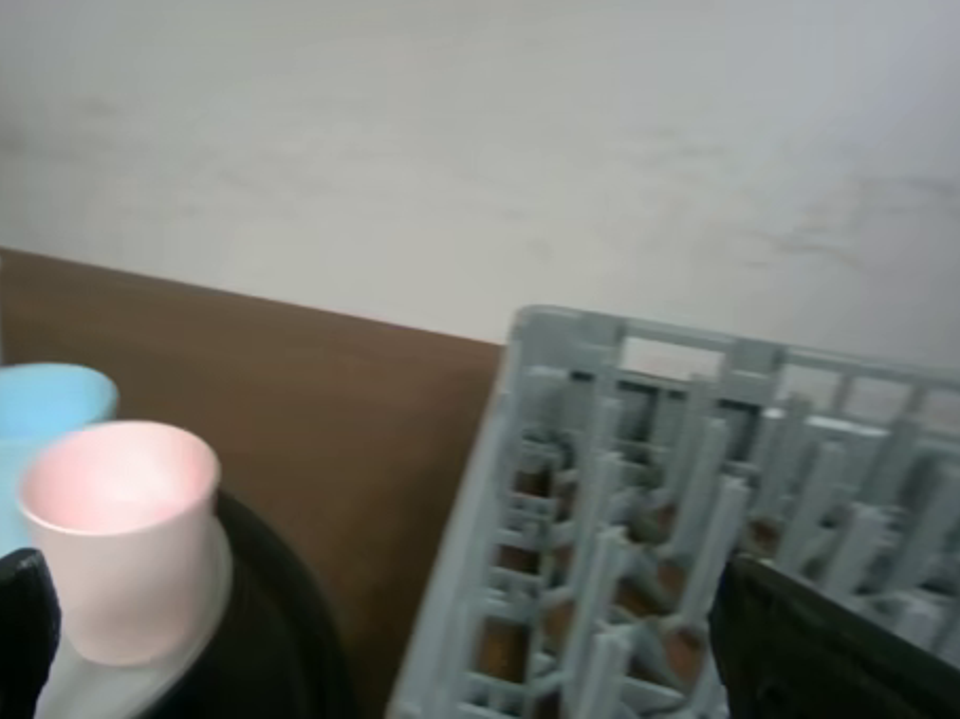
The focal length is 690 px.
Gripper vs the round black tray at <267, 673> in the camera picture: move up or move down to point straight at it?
down

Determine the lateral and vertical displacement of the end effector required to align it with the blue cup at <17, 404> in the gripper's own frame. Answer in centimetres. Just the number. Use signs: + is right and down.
[-19, 11]

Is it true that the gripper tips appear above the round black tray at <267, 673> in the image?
yes

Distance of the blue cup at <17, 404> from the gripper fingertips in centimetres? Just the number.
32

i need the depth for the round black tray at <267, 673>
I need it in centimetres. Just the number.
30

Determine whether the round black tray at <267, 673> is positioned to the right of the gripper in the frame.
no

